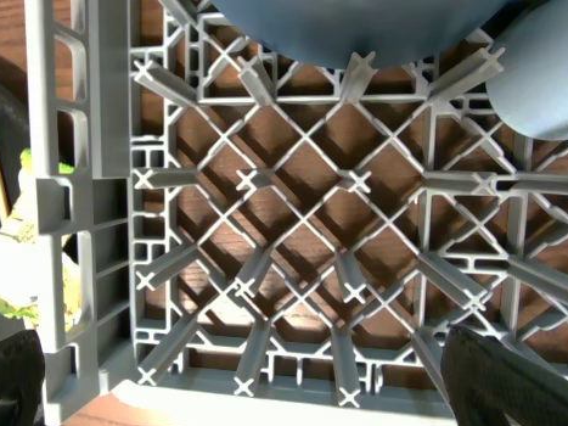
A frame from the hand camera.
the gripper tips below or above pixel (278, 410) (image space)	above
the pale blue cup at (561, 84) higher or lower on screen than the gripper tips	higher
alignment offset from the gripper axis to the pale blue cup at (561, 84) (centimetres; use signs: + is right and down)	+14, -5
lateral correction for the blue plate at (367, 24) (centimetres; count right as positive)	+6
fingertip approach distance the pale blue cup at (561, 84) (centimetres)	12
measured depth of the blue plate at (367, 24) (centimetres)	18
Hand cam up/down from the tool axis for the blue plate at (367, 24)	up
